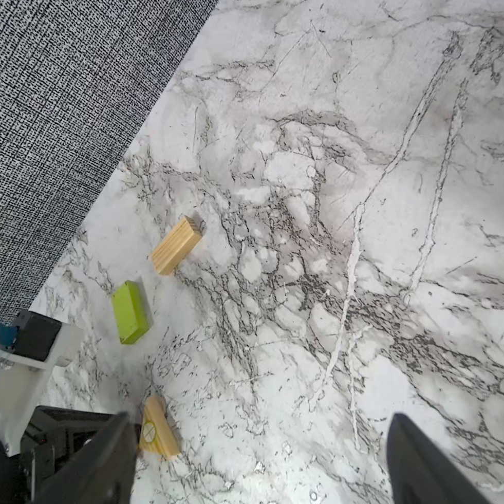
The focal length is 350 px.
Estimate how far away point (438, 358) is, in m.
0.228
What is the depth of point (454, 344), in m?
0.225
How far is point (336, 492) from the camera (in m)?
0.237
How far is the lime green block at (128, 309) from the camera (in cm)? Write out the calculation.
True size: about 6.2 cm
Edges: (122, 284), (136, 340)
Size in pixels = sqrt((136 - 122)^2 + (340 - 284)^2) = 58 px
Depth = focal length * true size / size in pixels = 350 * 6.2 / 58 = 37.4 cm
